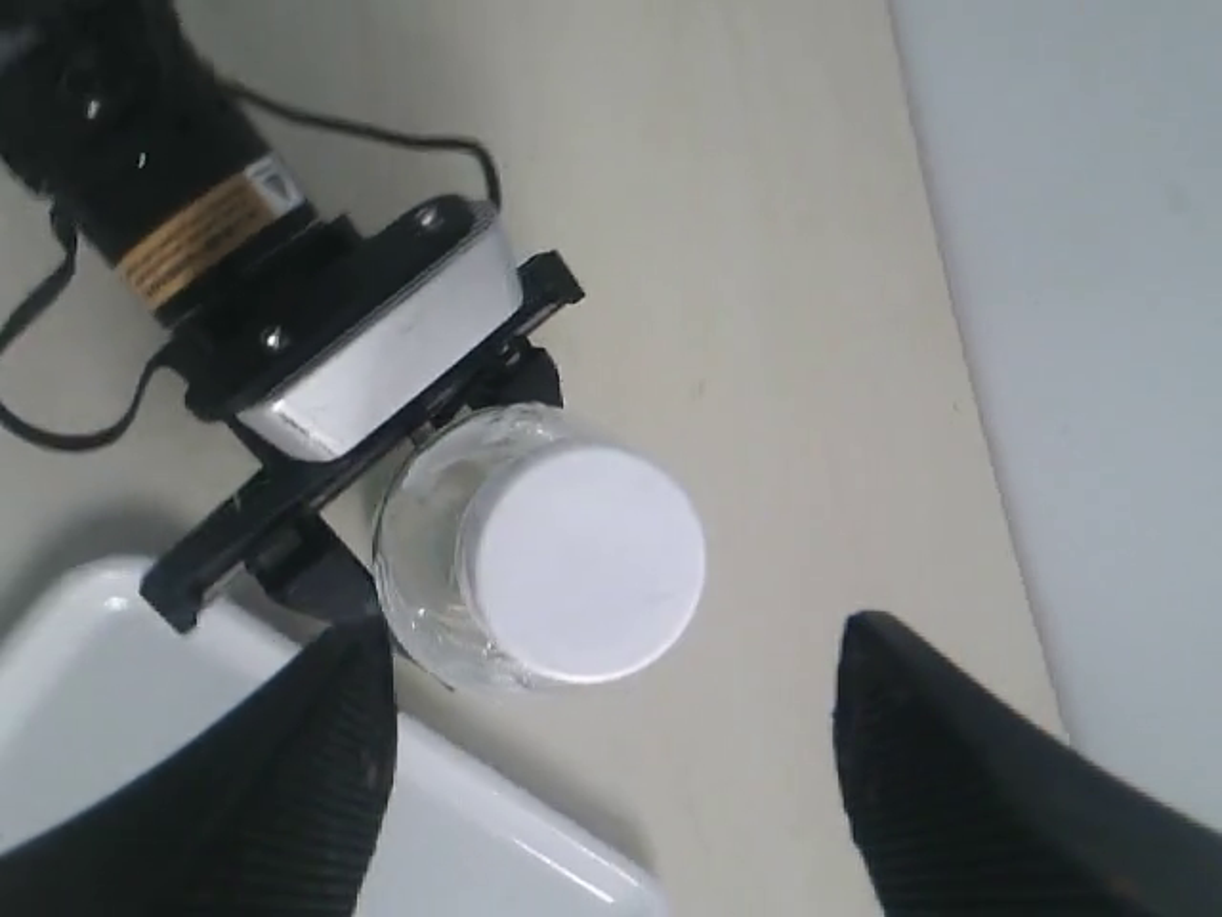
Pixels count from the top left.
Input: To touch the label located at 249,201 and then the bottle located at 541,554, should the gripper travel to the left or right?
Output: right
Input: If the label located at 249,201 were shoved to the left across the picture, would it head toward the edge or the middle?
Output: the edge
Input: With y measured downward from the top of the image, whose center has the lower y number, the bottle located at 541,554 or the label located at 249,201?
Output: the label
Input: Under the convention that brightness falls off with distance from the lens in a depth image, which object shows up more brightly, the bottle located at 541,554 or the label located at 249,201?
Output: the bottle
